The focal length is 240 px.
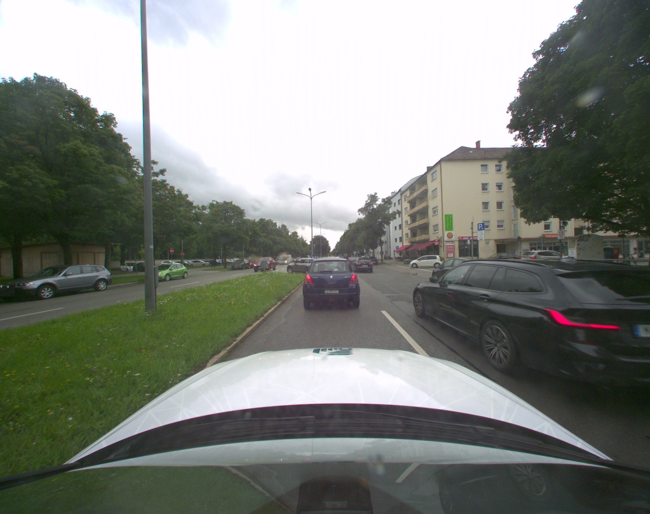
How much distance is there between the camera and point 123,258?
45.7m

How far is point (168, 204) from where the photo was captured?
22.7 meters

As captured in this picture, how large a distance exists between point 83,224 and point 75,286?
9.67m

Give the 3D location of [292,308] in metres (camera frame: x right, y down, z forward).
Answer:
(-1.09, 1.56, 7.24)

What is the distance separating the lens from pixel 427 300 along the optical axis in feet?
18.2

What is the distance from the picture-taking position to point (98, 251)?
30.8 meters

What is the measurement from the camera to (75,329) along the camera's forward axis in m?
4.76

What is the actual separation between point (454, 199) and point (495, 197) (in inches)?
233

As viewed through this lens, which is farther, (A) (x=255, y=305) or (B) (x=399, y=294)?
(B) (x=399, y=294)

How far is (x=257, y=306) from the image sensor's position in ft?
20.0

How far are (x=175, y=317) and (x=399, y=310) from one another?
5444 millimetres

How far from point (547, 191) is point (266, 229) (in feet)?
166

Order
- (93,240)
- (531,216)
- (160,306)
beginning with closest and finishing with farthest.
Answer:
1. (160,306)
2. (531,216)
3. (93,240)

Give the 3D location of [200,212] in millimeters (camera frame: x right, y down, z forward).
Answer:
(-24900, -8099, 46870)

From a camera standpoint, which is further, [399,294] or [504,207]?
[504,207]

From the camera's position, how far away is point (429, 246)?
135ft

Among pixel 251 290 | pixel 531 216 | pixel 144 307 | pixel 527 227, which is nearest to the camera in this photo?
pixel 144 307

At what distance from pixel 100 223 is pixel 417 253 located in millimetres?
44683

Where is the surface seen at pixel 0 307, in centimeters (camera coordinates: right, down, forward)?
(-1331, 208, 984)

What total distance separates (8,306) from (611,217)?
37.8 metres

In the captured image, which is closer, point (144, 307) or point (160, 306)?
point (160, 306)

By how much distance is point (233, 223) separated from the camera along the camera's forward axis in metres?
38.4

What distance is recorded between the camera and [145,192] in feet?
17.8
